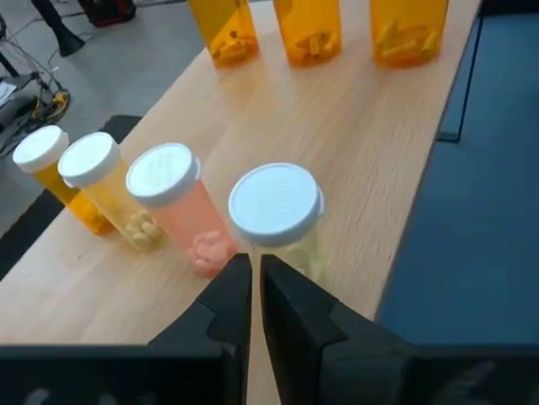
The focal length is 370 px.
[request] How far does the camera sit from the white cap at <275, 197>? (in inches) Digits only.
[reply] 4.1
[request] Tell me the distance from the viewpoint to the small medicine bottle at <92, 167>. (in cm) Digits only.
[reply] 14.6
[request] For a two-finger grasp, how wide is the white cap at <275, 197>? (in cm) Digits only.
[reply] 2.6
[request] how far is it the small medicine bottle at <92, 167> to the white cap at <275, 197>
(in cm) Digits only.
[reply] 8.0
